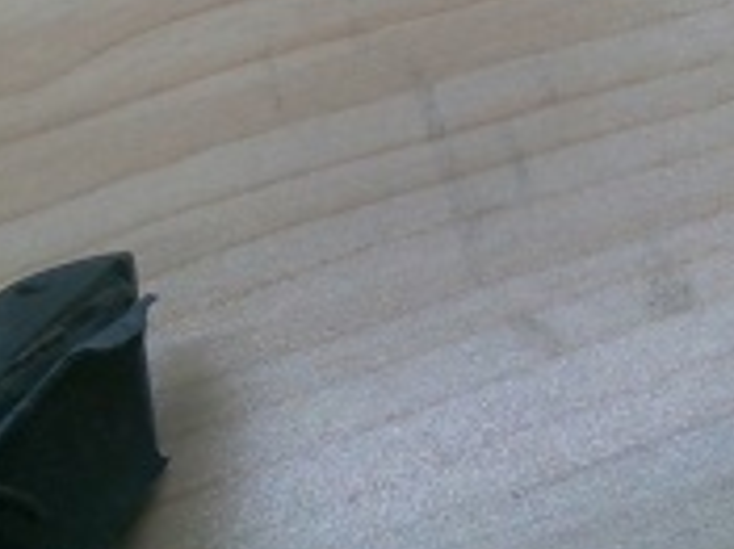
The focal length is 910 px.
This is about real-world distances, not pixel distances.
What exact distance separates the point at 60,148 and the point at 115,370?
5.0cm

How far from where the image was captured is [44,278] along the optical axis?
87 mm

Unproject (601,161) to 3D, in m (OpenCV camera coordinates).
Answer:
(0.031, -0.015, 0.116)

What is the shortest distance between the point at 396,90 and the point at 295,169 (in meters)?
0.018

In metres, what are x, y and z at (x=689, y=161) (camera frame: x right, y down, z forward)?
(0.042, -0.015, 0.114)

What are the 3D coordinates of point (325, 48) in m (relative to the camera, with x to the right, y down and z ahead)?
(-0.006, -0.031, 0.127)

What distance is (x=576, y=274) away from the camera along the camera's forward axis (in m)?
0.110

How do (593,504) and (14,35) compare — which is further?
(14,35)

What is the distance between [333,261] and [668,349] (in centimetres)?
4.2

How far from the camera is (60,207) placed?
120 mm

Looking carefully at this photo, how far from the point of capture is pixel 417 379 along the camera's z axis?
10.7 cm

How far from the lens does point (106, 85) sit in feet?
0.417

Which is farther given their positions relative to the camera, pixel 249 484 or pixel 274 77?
pixel 274 77

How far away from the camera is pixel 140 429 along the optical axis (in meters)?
0.091

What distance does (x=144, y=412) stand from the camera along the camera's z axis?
9.5 centimetres

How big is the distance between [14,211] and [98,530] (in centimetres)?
5.3

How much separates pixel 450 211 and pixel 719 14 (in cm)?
4.9

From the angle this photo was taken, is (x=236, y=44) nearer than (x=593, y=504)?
No

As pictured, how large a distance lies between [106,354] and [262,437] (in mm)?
28

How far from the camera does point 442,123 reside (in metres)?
0.120

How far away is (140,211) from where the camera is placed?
119 mm
